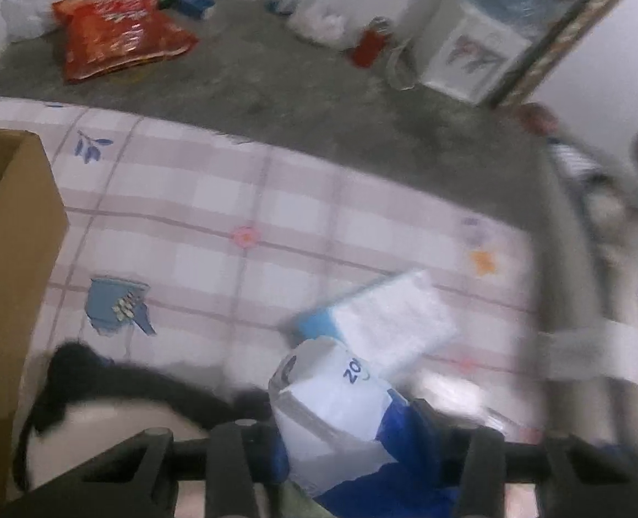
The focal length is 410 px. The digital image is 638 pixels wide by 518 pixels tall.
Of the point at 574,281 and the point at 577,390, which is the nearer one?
the point at 577,390

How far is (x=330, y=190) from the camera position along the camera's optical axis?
1.304ft

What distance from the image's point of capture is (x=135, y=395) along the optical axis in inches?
7.26

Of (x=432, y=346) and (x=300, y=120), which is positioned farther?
(x=300, y=120)

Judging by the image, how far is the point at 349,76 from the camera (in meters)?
1.225

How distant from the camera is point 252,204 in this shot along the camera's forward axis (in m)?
0.367

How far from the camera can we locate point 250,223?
1.177ft

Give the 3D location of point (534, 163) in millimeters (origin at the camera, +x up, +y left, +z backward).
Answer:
(381, -794, -1371)

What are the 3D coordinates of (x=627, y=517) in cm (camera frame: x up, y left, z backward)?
(-4.1, -5.0, -4.3)

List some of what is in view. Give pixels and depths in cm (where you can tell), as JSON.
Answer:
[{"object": "orange bag", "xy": [121, 29], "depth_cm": 89.2}, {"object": "water dispenser", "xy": [479, 51]}, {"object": "checked mat", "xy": [187, 244], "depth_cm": 33.5}]

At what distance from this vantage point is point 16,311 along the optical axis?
24.0 cm

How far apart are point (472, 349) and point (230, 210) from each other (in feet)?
0.854

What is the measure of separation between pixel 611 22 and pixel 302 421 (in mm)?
1721

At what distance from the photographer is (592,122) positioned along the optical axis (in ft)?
4.868

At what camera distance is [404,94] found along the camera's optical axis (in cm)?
127.5

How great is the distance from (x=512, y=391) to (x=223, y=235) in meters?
0.313

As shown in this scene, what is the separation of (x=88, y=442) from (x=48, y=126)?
1.118ft

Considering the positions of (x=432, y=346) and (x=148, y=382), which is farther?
(x=432, y=346)
